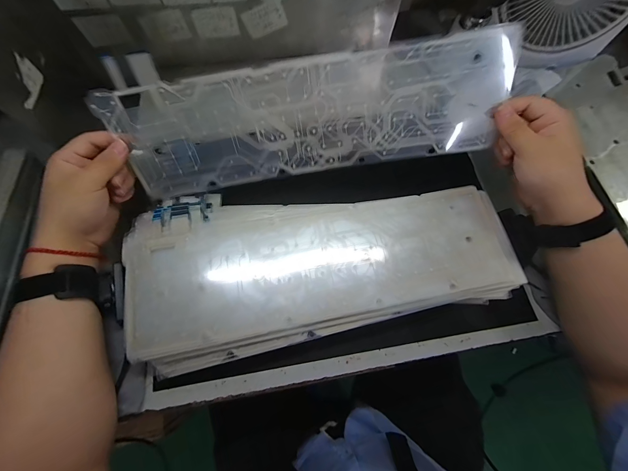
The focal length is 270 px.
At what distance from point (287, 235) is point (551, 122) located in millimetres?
314

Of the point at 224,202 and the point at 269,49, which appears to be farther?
the point at 269,49

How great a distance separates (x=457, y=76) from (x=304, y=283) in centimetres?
27.9

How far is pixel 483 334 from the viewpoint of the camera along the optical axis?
0.344 metres

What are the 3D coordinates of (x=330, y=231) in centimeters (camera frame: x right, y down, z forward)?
(2.0, -0.4, 32.5)

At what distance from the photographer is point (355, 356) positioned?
33.1cm

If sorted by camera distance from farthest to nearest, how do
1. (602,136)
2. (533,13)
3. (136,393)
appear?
(533,13)
(602,136)
(136,393)

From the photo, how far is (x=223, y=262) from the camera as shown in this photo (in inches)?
12.15

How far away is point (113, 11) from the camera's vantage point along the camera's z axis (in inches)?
13.90

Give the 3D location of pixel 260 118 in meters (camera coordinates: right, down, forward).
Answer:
(-0.061, -0.133, 0.307)

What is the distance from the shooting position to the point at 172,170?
12.77 inches

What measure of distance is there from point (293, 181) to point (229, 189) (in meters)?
0.091

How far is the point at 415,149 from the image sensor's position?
33.4 cm

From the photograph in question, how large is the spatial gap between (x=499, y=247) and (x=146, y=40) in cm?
54.9

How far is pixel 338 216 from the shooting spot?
33.2 centimetres

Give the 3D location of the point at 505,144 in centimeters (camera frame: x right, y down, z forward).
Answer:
(22.0, -10.4, 31.1)

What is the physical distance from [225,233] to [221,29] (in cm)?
30.5

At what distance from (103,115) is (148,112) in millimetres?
42

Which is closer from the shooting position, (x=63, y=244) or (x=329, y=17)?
(x=63, y=244)

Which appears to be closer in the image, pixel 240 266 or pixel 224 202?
pixel 240 266

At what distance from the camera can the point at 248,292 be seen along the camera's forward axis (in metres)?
0.299

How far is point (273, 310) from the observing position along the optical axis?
293 millimetres

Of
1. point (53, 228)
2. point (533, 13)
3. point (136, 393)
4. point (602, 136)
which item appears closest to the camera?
point (53, 228)
